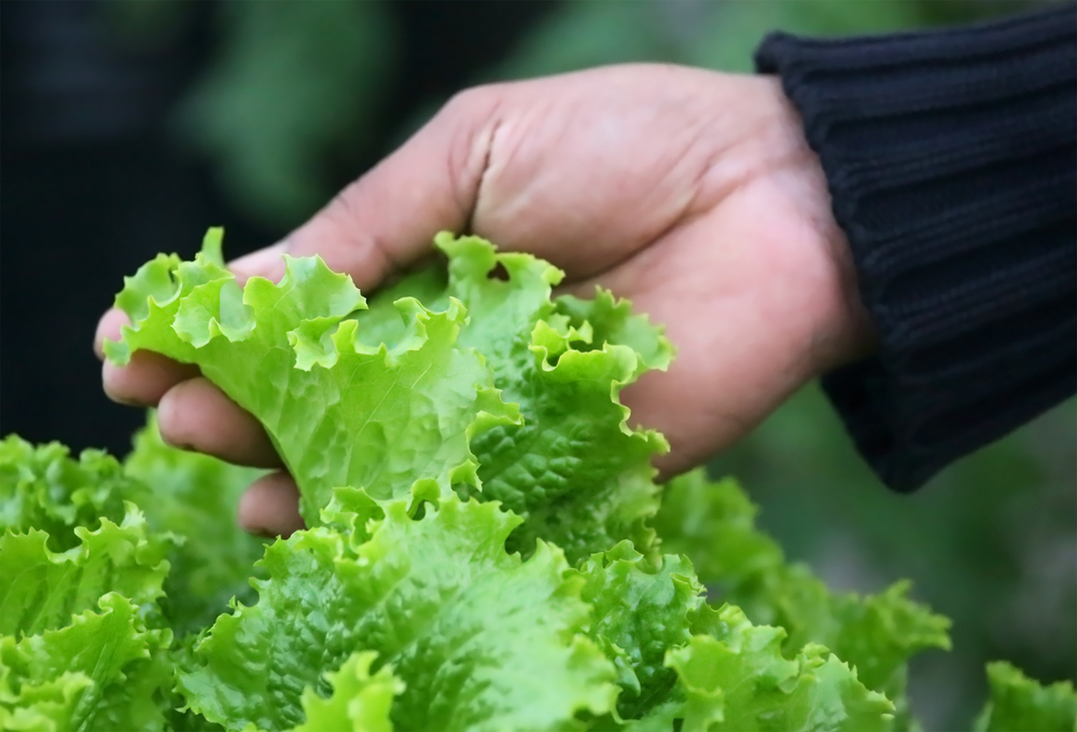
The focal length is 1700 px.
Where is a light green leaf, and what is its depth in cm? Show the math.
Position in the image: (329, 376)
Endpoints: (128, 286), (467, 441)
Size in the image = sqrt((467 - 128)**2 + (441 - 286)**2) = 373 px
Physical size ~ 8.0 cm
Depth = focal length * physical size / size in the image = 1700 * 8.0 / 373 = 36.5 cm
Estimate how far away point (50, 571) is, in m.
0.359
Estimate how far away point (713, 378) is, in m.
0.449
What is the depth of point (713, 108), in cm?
47.2
